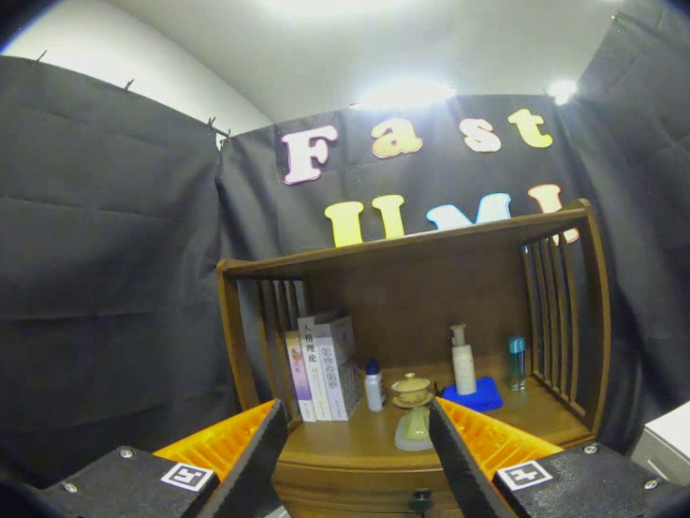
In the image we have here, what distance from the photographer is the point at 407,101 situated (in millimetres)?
1378

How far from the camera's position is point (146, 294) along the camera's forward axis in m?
0.854

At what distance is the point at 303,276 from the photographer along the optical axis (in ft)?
2.348

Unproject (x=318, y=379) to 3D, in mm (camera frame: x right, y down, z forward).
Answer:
(-55, 278, 573)

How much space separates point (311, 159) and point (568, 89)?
1526mm

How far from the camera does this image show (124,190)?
86.9cm

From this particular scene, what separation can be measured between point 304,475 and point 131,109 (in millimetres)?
1606

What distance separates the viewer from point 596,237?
0.310 meters

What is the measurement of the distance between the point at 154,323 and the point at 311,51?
261.6 cm

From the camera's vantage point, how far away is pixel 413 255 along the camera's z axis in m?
0.546

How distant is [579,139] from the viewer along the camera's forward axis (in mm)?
1128

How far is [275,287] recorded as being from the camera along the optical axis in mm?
624

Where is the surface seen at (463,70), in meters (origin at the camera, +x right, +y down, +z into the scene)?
(1.053, -1.999, 2.139)

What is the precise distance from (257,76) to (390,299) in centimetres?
276.7

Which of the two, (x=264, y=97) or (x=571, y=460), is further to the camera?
(x=264, y=97)

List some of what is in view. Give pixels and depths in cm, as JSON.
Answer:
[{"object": "single dark knob", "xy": [418, 495], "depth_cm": 32.6}, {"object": "countertop", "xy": [358, 437], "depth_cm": 47.9}, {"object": "wooden cabinet", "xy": [404, 364], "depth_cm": 70.1}, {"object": "blue cloth", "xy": [475, 395], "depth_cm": 54.7}]

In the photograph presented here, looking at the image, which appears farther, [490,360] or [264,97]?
[264,97]

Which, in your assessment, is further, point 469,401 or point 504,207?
point 504,207
